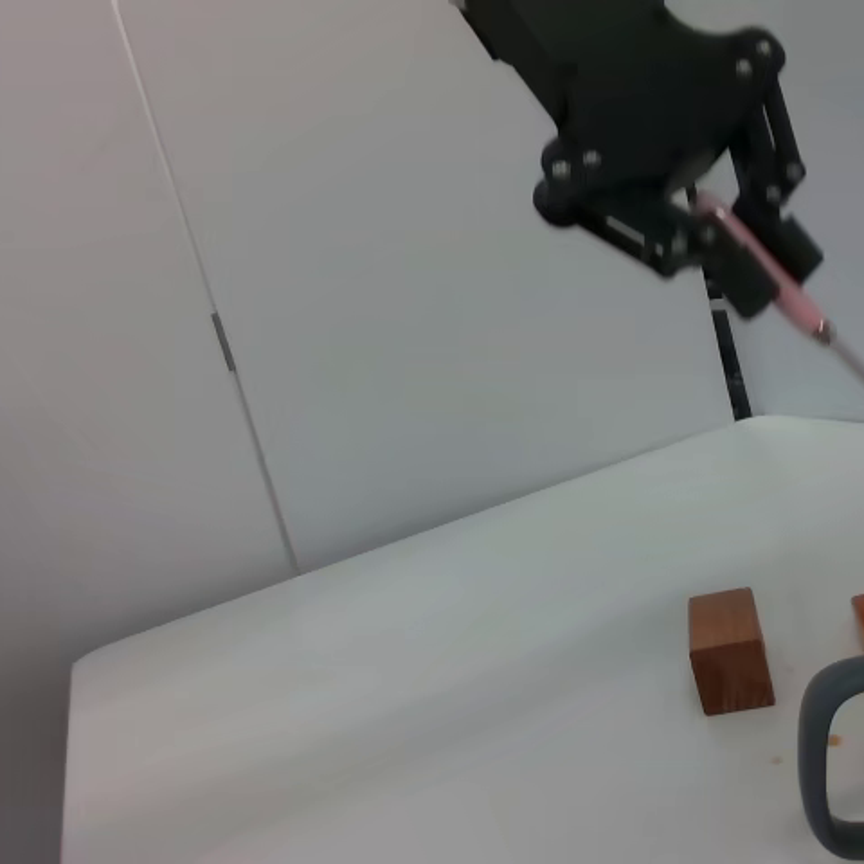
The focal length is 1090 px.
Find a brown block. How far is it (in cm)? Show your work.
Location: (726, 639)
Edge pixels: (690, 659), (764, 645)
Apparent size = sqrt((764 - 690)^2 + (659 - 645)^2) = 75 px
True size: about 3.0 cm
Distance = focal length * true size / apparent size = 1090 * 3.0 / 75 = 43.6 cm
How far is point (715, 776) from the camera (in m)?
0.41
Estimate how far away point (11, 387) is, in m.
0.77
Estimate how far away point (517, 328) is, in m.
0.90
